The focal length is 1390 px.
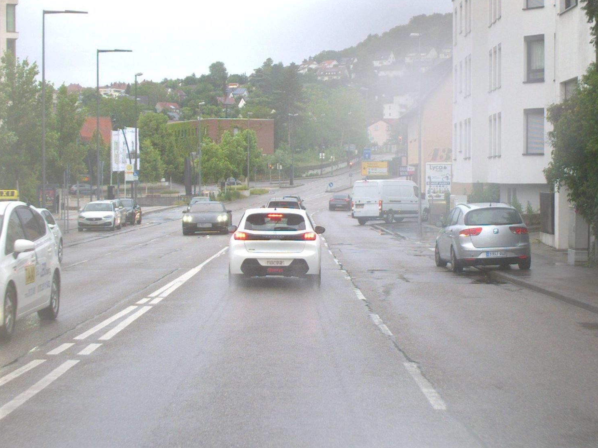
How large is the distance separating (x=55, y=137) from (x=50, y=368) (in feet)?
203

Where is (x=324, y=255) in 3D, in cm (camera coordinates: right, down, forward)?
(45, 55, 2441)

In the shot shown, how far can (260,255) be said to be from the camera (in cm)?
2436

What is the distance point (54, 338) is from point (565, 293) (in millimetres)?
10411

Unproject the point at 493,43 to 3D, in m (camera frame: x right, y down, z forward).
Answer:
(8.54, -7.88, 61.03)

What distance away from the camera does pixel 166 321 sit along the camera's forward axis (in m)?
18.1

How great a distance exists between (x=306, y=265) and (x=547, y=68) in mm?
31904

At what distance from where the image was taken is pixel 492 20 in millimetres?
60963

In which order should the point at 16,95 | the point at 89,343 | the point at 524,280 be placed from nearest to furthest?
the point at 89,343, the point at 524,280, the point at 16,95

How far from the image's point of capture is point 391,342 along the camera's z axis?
617 inches

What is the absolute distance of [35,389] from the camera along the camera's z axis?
11.5 meters

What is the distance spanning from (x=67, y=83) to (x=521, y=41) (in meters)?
29.2

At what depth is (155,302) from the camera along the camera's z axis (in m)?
21.5

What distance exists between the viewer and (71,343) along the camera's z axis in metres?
15.2

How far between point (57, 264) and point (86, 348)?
322cm

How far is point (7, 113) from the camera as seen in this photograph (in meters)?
61.6

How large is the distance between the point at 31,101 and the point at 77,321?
58873 mm

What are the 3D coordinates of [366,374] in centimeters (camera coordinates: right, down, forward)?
(61, 134, 1247)

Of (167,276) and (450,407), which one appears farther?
(167,276)

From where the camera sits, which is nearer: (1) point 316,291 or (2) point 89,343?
(2) point 89,343

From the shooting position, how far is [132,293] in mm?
23559

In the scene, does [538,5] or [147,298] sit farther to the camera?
[538,5]

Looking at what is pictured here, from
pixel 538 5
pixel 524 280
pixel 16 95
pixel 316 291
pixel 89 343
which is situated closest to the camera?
pixel 89 343
